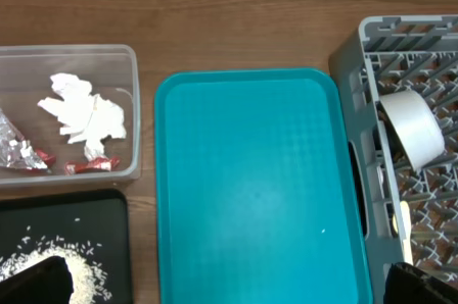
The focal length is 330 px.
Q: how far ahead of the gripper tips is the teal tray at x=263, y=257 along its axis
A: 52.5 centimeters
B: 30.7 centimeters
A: B
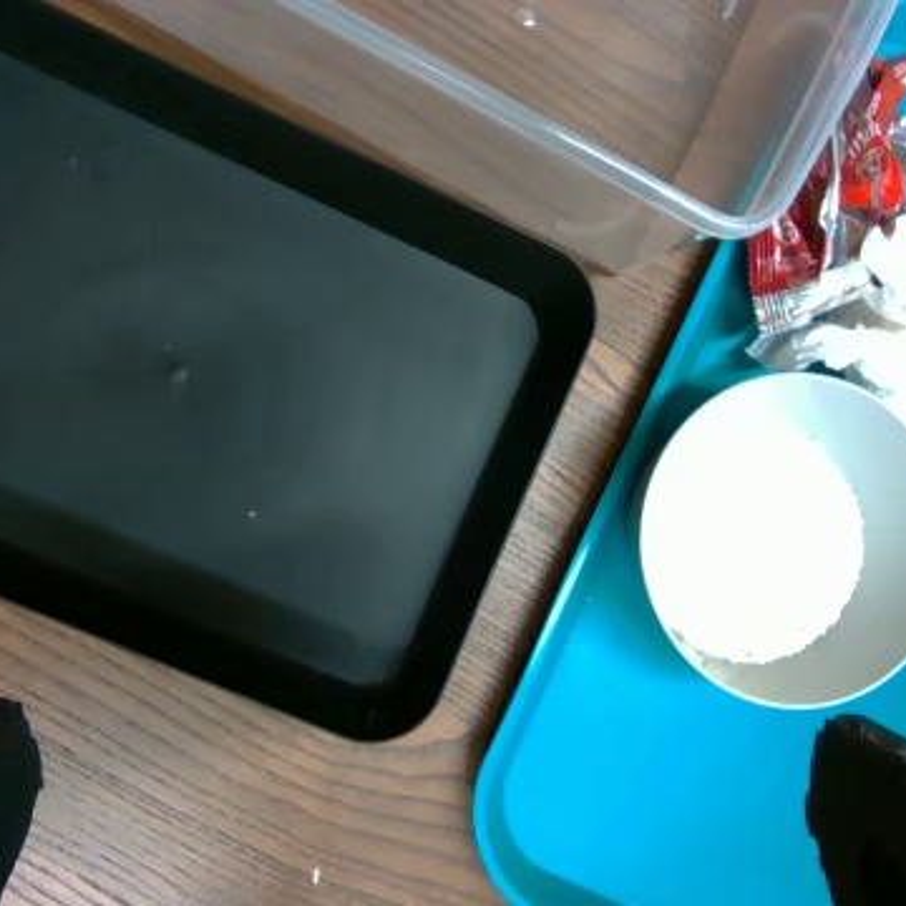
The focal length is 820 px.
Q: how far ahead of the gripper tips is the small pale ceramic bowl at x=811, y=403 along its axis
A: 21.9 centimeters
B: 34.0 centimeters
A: A
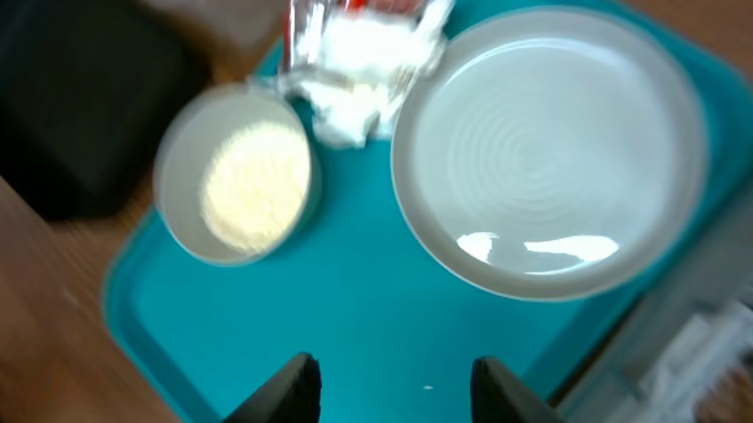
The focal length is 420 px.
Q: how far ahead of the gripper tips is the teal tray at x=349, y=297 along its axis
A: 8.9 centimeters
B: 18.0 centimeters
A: B
